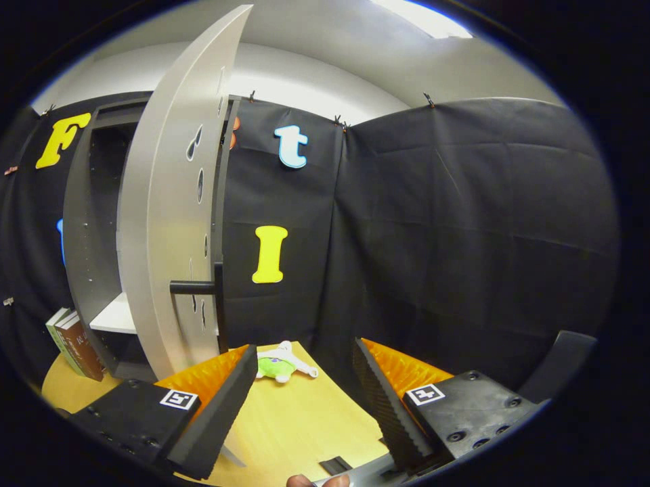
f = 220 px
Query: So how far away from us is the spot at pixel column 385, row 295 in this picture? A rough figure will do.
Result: 85 centimetres
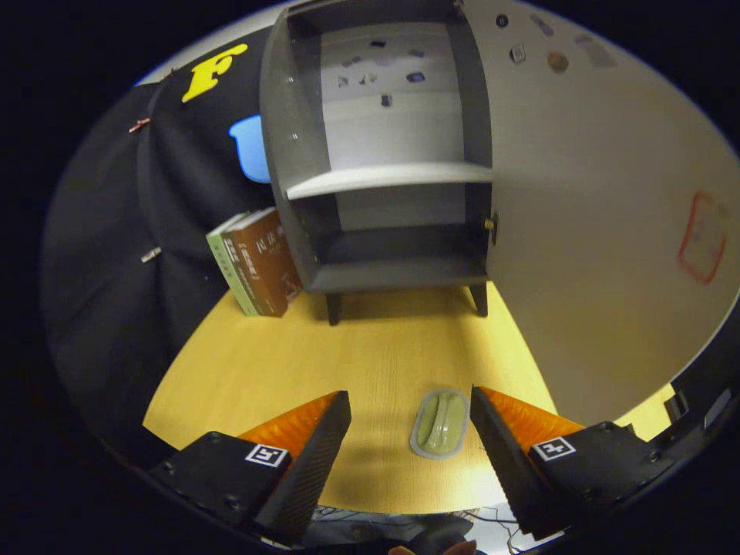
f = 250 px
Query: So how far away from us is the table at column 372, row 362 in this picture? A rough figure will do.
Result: 44 centimetres
